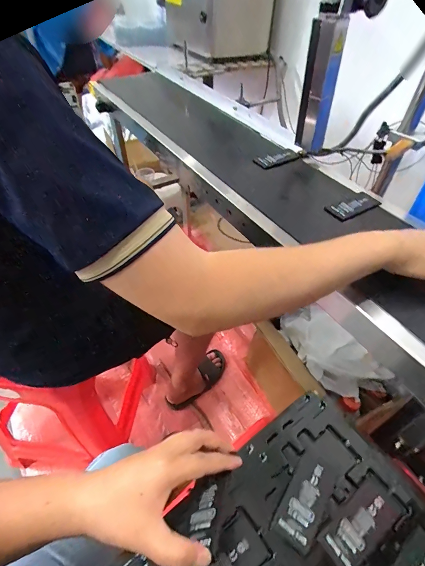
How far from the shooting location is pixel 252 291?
0.327 meters

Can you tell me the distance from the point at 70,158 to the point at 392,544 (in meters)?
0.500

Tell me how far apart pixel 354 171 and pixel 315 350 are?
1.538 ft

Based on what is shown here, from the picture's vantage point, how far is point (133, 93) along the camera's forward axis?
39.97 inches

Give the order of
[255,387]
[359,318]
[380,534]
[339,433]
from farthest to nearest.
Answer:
[255,387] → [359,318] → [339,433] → [380,534]

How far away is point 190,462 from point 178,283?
0.166m

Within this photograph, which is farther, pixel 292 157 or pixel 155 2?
pixel 155 2

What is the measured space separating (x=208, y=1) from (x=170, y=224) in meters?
1.190

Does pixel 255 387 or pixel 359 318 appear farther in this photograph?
pixel 255 387

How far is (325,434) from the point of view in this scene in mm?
403

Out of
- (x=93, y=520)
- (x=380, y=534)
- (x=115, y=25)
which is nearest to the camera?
(x=93, y=520)

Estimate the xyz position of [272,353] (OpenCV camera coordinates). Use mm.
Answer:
(203, 241, 1085)

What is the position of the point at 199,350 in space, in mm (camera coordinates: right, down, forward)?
(-39, 207, 967)

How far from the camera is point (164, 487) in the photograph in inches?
10.78

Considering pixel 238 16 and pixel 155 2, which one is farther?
pixel 155 2

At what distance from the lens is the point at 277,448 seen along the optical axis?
0.393 m

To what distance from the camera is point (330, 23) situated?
0.498m

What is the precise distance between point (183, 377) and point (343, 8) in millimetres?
932

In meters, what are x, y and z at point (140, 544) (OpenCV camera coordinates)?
(-0.058, 0.209, 0.255)

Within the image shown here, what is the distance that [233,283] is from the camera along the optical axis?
0.321 m

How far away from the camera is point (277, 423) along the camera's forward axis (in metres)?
0.426

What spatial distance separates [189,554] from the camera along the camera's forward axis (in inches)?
9.87

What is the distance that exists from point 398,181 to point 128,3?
1372mm
